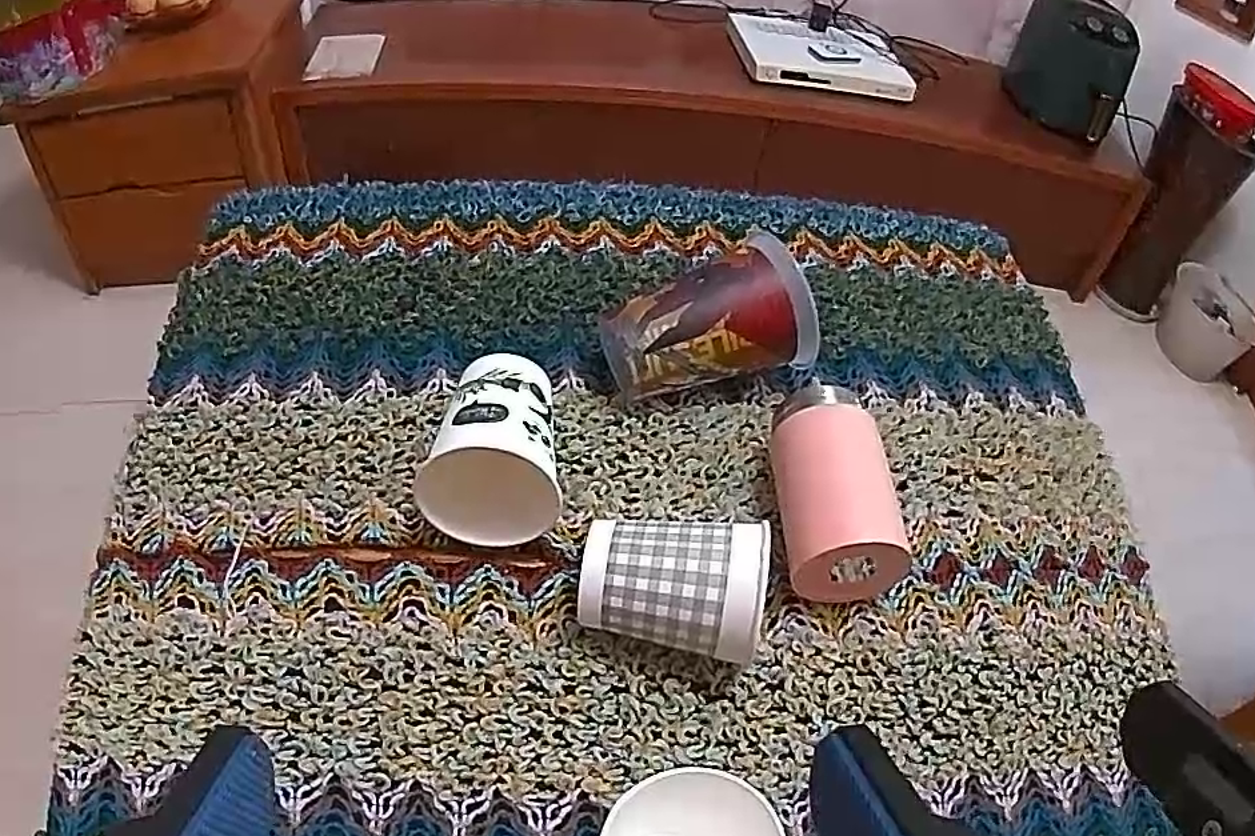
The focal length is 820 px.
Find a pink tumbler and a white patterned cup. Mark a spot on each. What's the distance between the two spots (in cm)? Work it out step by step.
Pink tumbler: at (846, 540), depth ~ 37.4 cm
White patterned cup: at (675, 583), depth ~ 36.4 cm
Gap in the image plane ~ 8.8 cm
Depth gap = 37.4 - 36.4 = 1.0 cm
Distance = sqrt(gap in the image plane**2 + depth gap**2) = sqrt(8.8**2 + 1.0**2) = 8.9 cm
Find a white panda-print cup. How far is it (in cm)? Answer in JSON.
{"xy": [490, 480], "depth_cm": 39.5}
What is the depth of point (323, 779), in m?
0.372
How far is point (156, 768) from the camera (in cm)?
37.0
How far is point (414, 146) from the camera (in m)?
1.342
